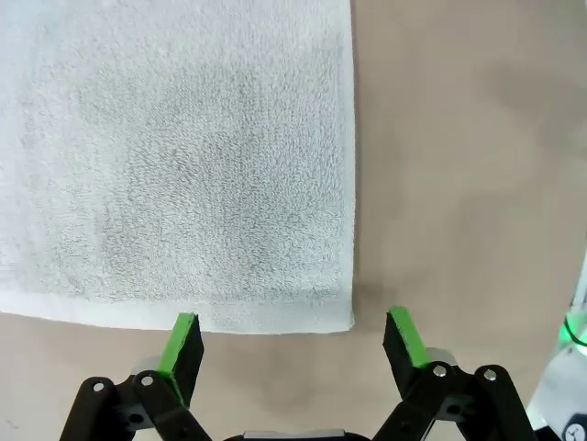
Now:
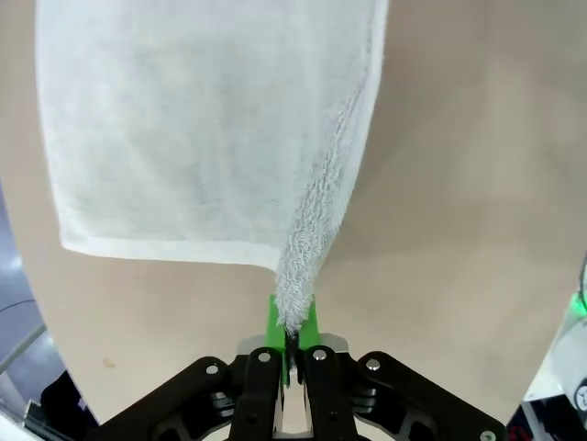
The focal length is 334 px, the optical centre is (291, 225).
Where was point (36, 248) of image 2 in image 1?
out of view
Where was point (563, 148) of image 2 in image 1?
[532, 134]
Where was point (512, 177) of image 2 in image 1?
[452, 188]
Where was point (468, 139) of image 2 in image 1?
[367, 132]
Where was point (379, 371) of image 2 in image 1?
on the gripper
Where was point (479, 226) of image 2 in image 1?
[402, 270]
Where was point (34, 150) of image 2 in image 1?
out of view
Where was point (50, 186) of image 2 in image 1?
out of view
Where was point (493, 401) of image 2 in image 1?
out of view
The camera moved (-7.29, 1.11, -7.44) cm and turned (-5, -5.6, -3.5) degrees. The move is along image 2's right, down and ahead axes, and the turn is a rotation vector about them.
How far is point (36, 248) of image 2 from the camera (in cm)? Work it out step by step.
In image 1: out of view, so can't triangulate
Depth by eye ≈ 29.6 cm
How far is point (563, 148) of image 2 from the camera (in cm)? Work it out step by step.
In image 1: (532, 134)
Lens distortion: too large to triangulate
Depth by eye ≈ 18.7 cm
